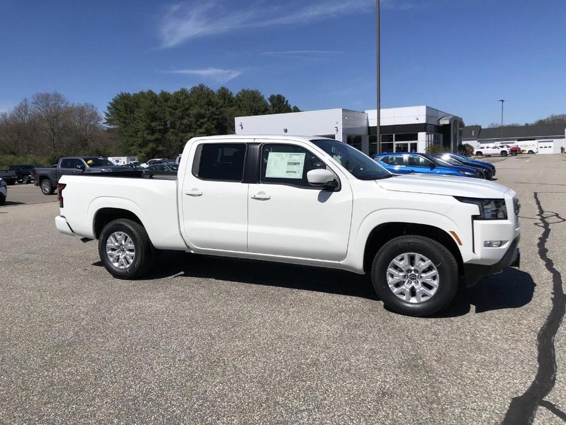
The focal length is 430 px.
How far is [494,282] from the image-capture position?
5477 mm

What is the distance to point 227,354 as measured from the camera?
12.1 feet

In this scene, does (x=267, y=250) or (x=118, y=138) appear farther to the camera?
(x=118, y=138)

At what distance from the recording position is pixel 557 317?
427 cm

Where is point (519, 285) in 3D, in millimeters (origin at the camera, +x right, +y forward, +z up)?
(2896, 5305, -894)

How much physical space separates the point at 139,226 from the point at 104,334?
1889mm

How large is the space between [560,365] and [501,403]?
83cm

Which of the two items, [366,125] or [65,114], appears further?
[65,114]

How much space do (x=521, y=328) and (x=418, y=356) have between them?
120cm

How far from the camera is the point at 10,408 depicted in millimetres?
2967

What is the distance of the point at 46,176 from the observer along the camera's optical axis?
2153 cm

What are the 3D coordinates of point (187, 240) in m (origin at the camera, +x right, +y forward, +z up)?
(-1.19, 5.41, -0.35)

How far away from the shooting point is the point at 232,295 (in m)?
5.18

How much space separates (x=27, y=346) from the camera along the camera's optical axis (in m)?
3.92

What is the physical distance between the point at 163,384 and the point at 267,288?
90.3 inches

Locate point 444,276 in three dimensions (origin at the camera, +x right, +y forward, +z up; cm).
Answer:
(156, 420, -62)

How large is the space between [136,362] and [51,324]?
1.44 metres

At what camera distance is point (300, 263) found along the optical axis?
16.1 ft

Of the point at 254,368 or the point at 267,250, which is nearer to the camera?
the point at 254,368

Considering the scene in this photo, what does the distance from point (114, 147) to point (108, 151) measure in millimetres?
1124

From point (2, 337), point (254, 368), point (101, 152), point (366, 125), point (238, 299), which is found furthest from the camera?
point (101, 152)

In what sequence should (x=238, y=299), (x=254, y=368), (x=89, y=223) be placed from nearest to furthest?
(x=254, y=368)
(x=238, y=299)
(x=89, y=223)

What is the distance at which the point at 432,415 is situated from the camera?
2.81 metres
